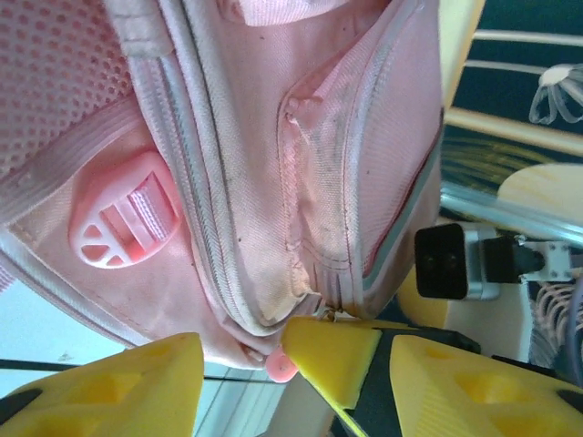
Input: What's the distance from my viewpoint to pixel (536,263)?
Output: 17.8 centimetres
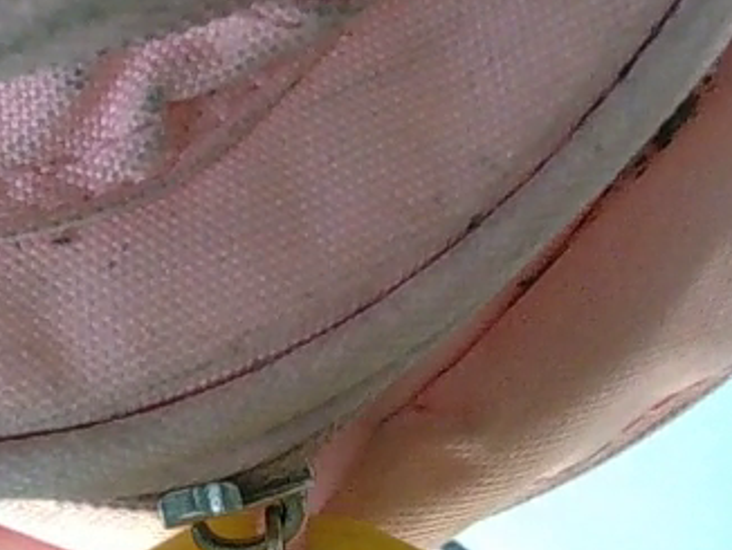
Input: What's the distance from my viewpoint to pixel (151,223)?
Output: 7.6 centimetres
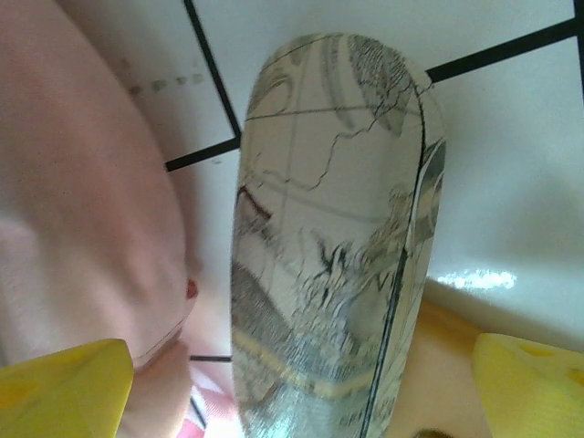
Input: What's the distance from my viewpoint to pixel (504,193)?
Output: 10.2 centimetres
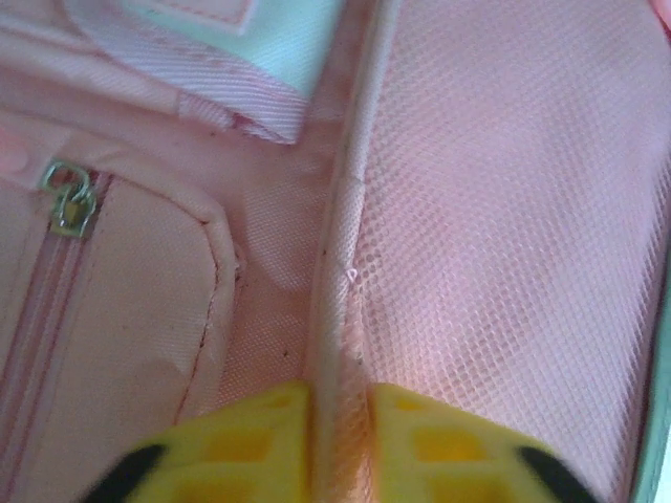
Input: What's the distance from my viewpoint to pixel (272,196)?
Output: 11.9 centimetres
